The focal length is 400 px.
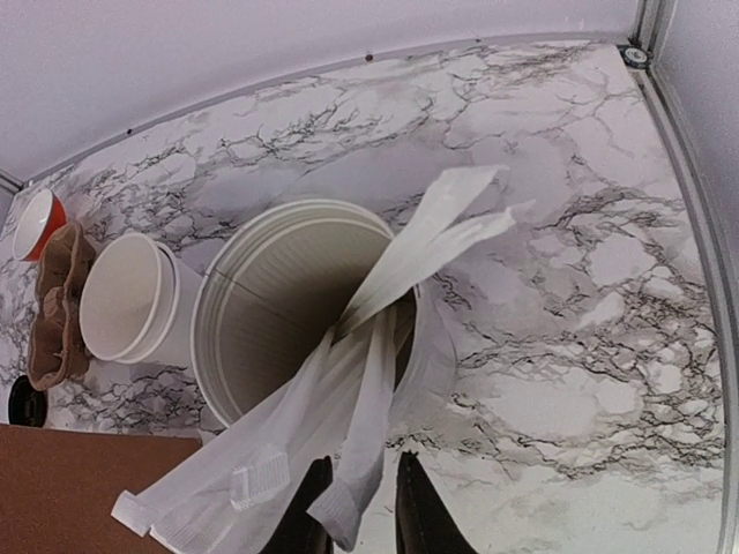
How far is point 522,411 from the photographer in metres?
0.249

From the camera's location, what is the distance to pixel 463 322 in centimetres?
28.4

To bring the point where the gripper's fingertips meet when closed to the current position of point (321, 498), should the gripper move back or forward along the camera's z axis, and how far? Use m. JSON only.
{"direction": "back", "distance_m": 0.020}

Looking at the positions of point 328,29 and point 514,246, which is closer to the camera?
point 514,246

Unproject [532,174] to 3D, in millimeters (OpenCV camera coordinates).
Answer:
(145, -83, 306)

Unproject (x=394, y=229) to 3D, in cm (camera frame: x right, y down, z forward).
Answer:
(2.8, -3.7, 32.9)

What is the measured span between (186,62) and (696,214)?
60.5 cm

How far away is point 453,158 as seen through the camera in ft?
1.098

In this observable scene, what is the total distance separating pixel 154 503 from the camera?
88 mm

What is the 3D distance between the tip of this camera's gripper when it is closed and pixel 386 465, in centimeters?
19.0

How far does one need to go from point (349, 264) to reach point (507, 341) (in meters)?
0.133

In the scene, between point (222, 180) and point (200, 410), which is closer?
point (200, 410)

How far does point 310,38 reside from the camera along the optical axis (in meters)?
0.416

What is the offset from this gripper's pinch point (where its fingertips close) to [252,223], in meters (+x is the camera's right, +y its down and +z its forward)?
(-0.050, -0.075, 0.082)

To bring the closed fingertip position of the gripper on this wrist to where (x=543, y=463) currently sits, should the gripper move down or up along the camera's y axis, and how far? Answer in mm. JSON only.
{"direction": "down", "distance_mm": 77}

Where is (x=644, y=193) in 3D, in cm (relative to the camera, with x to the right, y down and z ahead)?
(23.8, -6.7, 27.0)

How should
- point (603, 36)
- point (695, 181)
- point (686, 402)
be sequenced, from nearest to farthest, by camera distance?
point (686, 402) < point (695, 181) < point (603, 36)

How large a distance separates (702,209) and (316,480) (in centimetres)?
39.5

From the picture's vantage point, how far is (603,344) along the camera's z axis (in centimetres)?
24.6

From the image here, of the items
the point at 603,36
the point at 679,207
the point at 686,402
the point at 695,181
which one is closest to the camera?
the point at 686,402

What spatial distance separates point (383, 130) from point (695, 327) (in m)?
0.324

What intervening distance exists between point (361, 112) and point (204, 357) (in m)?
0.306

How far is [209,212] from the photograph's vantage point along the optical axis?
0.401m

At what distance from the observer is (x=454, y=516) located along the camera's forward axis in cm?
23.6

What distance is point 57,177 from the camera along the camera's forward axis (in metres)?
0.581

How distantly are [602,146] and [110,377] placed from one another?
54.4 cm

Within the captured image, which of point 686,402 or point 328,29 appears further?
point 328,29
